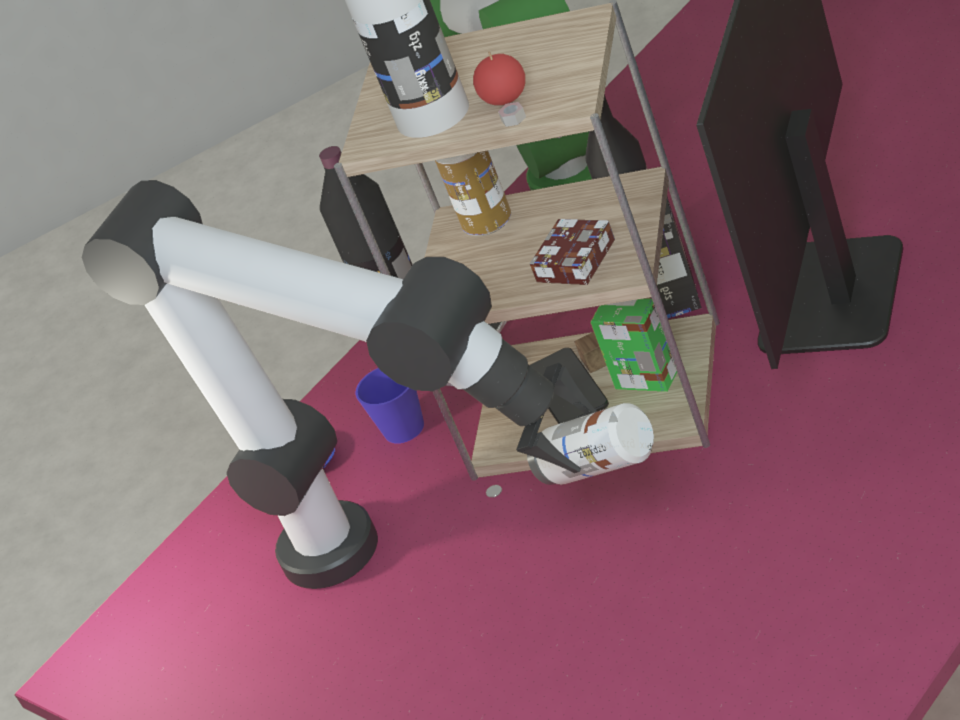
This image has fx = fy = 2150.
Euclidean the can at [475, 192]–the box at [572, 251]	0.6 ft
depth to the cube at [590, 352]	9.2 ft
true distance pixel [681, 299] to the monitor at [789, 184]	1.0 ft
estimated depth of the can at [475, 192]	8.7 ft
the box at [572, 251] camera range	8.4 ft
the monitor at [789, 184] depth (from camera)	8.7 ft
